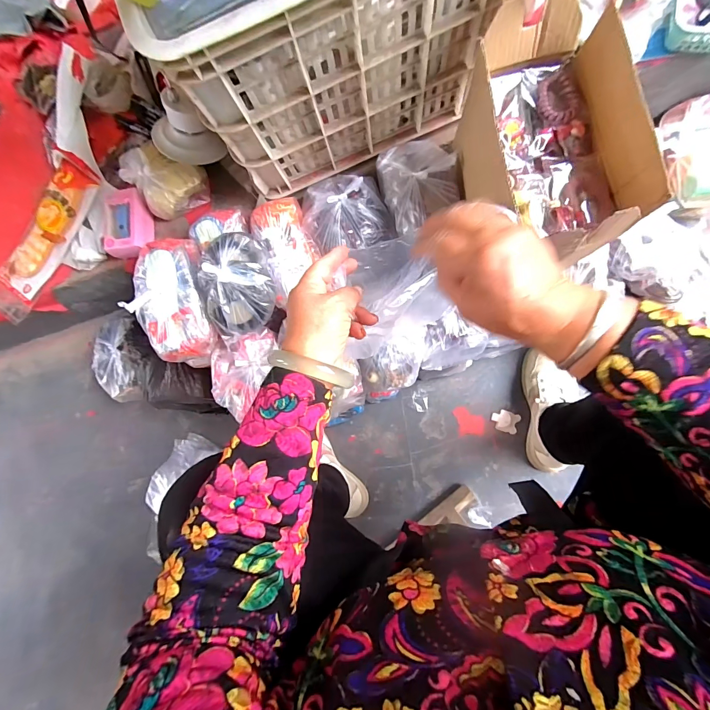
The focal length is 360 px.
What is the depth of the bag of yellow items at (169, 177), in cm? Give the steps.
Opposite edges: (137, 146), (192, 209)
Actual size ≈ 14.4 cm
Size in the image = √((192 − 137)² + (209 − 146)²) = 84 px
Depth = focal length × actual size ÷ size in the image = 360 × 14.4 ÷ 84 = 61.7 cm
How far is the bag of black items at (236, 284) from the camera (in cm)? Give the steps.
Opposite edges: (236, 232), (236, 335)
Actual size ≈ 16.3 cm
Size in the image = 335 − 232 = 103 px
Depth = focal length × actual size ÷ size in the image = 360 × 16.3 ÷ 103 = 57.0 cm
